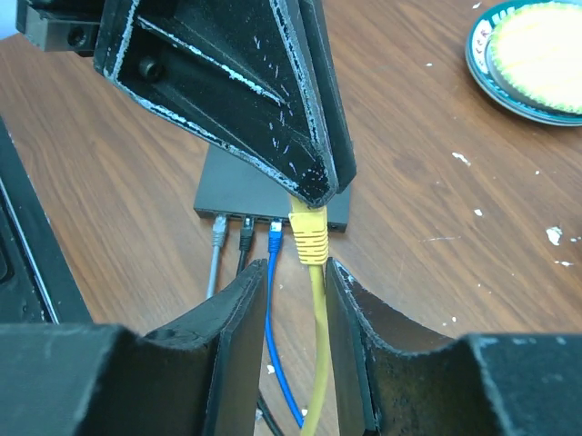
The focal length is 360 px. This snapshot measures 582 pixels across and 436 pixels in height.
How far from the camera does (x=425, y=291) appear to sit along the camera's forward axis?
35.3cm

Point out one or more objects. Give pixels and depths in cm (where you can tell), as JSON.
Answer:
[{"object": "yellow plug", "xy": [307, 233], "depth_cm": 13.5}, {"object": "yellow cable", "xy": [318, 309]}]

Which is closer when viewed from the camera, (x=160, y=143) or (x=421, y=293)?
(x=421, y=293)

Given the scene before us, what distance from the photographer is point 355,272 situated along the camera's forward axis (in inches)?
14.24

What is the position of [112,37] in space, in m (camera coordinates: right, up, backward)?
(-0.054, 0.054, -0.102)

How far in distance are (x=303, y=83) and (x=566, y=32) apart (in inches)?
20.11

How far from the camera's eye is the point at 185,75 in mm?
114

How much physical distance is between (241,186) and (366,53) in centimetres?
26.1

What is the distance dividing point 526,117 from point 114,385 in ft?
1.68

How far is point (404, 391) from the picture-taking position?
0.05 metres

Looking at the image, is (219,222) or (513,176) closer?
(219,222)

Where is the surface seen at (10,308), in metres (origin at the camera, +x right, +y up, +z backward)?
(-0.289, -0.085, -0.355)

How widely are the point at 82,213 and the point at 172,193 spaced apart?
10.2 cm

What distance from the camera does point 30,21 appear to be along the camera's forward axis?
0.10 metres

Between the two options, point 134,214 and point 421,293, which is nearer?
point 421,293

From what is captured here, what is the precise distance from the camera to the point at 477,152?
41.1 cm

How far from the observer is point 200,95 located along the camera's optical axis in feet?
0.38

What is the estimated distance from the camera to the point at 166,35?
10.4 cm
